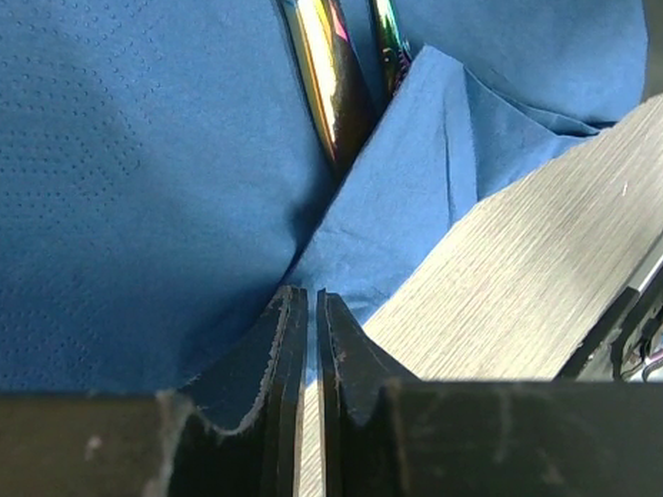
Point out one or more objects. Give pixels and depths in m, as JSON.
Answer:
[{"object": "iridescent utensils", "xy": [309, 20], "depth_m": 0.118}, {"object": "napkin", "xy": [76, 170], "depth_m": 0.098}]

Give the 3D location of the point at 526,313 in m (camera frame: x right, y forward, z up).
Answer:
(0.098, 0.284, -0.032)

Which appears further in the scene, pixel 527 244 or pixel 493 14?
pixel 527 244

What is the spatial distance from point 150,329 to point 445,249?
0.12m

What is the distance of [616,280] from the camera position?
376 mm

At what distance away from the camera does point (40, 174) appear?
94 mm

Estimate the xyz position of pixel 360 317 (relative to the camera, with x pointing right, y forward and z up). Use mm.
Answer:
(9, 175, -21)

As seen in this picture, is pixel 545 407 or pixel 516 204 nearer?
pixel 545 407

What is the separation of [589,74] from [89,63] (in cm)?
16.3

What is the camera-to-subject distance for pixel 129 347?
4.76 inches

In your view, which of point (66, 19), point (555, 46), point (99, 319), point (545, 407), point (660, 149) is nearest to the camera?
point (545, 407)

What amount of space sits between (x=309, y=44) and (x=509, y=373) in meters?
0.23

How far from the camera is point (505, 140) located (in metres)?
0.19

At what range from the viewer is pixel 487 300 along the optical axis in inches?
9.66

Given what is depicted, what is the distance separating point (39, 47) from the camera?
8.6 centimetres

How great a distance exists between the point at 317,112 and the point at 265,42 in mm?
22

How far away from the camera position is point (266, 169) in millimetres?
129

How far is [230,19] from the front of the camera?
0.355 feet
